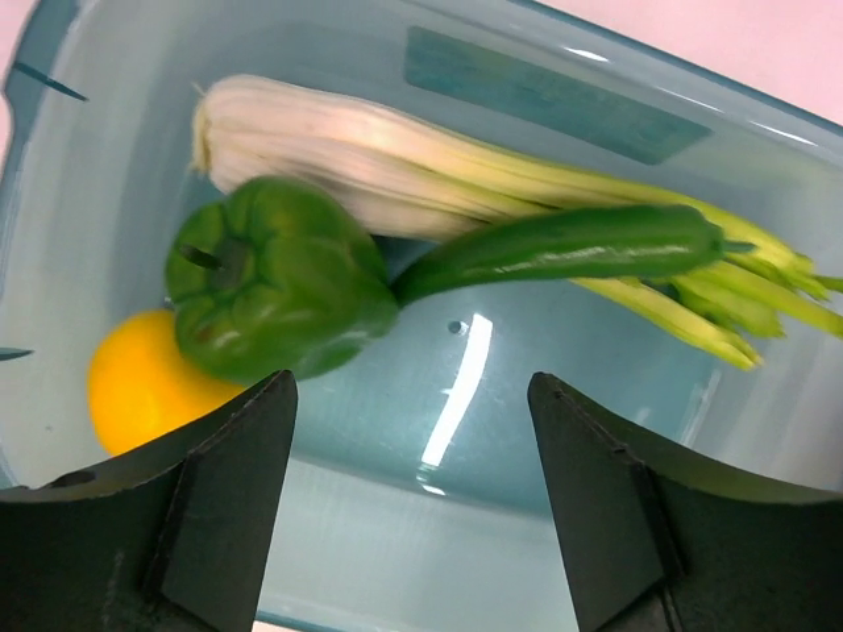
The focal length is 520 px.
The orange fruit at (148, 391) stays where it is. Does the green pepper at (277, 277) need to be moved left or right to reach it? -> left
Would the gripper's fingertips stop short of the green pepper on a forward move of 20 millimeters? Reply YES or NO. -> YES
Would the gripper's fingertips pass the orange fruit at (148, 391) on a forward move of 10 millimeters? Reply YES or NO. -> NO
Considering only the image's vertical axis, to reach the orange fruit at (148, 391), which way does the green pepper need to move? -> down
